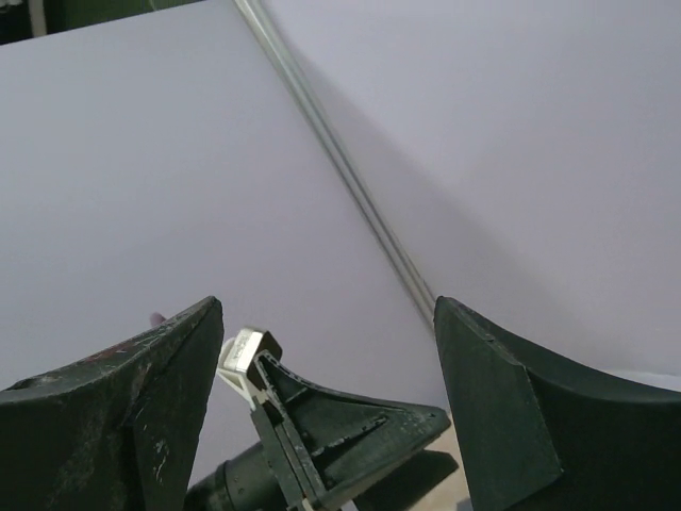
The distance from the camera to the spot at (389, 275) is 88.7cm.
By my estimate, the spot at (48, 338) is 57.7cm from the camera.
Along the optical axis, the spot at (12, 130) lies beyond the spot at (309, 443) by 37.1cm.
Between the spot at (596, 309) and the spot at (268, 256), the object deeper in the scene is the spot at (268, 256).
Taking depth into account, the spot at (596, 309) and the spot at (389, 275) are 38.4cm apart.
